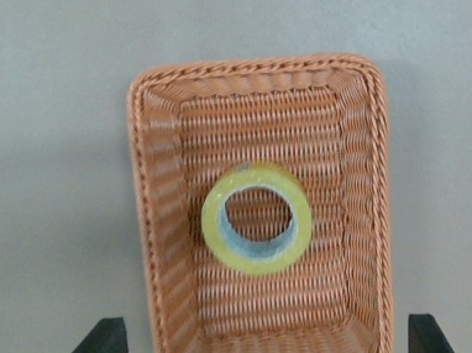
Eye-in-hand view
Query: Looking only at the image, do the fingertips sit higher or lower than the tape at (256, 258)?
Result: The fingertips are lower in the image.
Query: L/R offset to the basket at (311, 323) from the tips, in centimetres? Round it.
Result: With respect to the gripper tips, the lateral displacement of the basket at (311, 323) is 3 cm to the right.
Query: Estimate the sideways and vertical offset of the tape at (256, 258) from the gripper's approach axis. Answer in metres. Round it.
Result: The alignment correction needed for the tape at (256, 258) in gripper coordinates is 0.03 m to the left and 0.09 m down.
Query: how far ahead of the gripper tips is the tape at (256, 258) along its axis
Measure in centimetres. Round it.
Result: In the pointing direction, the distance still to close between the jaws and the tape at (256, 258) is 32 cm.
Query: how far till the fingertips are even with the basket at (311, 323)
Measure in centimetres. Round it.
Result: Along where the gripper points, the separation between its tips and the basket at (311, 323) is 36 cm.
